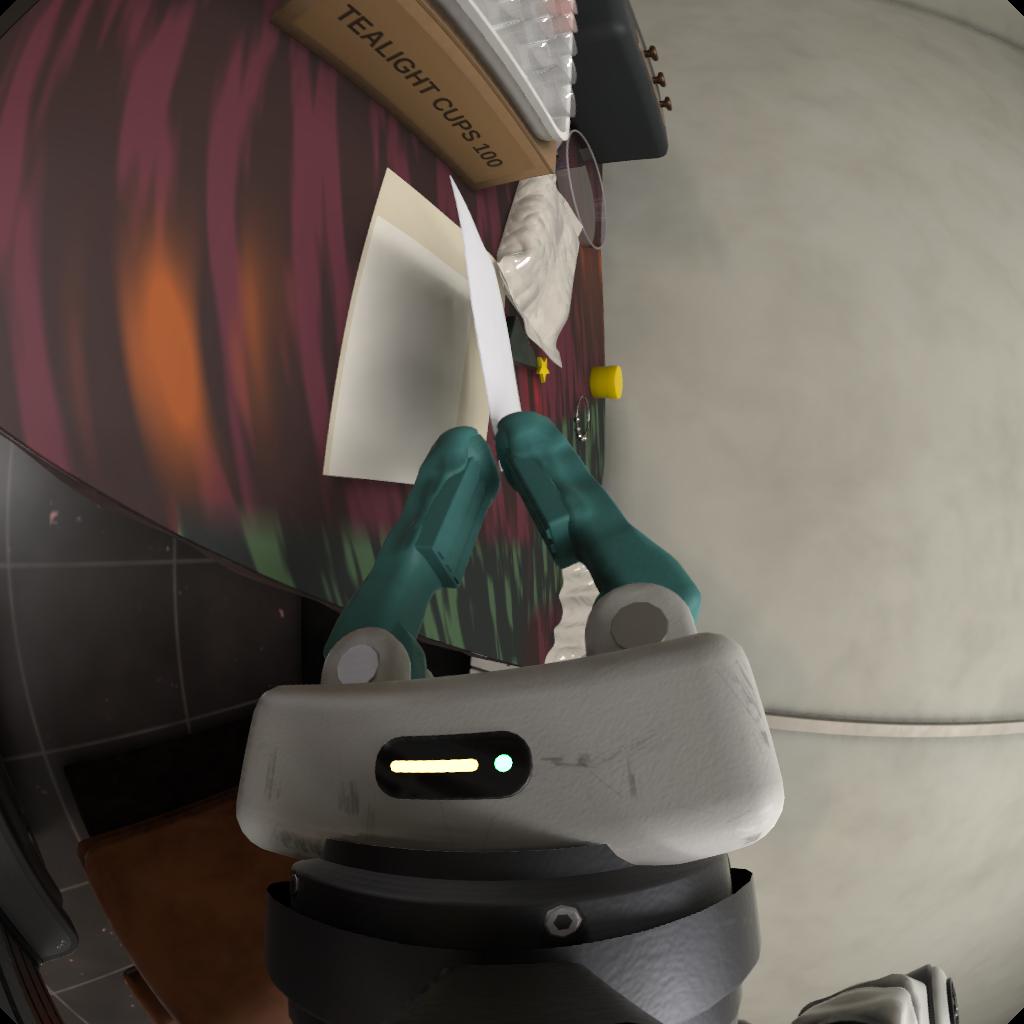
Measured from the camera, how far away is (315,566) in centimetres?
15.8

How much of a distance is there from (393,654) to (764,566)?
1.713 ft

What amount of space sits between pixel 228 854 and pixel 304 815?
20.30 inches

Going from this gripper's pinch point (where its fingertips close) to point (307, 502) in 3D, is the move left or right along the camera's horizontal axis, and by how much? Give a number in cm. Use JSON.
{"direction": "left", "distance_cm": 7.4}

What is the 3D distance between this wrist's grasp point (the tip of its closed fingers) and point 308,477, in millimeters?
79

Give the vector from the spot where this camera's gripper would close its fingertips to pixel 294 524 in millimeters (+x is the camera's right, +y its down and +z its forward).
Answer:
(-77, 23, 25)

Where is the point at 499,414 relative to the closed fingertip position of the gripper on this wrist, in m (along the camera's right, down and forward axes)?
(0.000, -0.011, 0.004)

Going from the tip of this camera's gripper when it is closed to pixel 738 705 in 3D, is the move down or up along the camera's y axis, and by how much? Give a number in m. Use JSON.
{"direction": "down", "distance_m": 0.039}

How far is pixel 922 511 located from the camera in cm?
37.2

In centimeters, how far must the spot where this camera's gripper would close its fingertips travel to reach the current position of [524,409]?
20.4

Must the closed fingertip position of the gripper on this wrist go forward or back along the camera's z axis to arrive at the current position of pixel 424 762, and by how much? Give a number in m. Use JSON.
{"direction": "back", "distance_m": 0.079}

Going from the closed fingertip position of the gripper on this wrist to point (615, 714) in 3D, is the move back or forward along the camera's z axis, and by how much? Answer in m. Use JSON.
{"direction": "back", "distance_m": 0.079}

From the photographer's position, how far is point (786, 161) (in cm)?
42.9

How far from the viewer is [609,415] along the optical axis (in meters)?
0.563

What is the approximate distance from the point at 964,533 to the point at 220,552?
72.4cm

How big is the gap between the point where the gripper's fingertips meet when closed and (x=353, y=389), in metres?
0.080

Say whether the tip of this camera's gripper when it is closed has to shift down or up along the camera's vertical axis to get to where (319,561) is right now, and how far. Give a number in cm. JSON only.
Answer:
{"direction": "down", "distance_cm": 3.8}

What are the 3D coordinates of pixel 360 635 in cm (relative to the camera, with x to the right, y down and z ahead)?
(-2.9, 2.4, 7.7)

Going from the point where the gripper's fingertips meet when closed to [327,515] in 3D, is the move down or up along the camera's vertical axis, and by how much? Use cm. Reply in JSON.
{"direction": "down", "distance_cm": 1.9}

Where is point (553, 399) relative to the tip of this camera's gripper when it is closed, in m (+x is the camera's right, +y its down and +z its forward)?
(0.041, -0.081, 0.246)
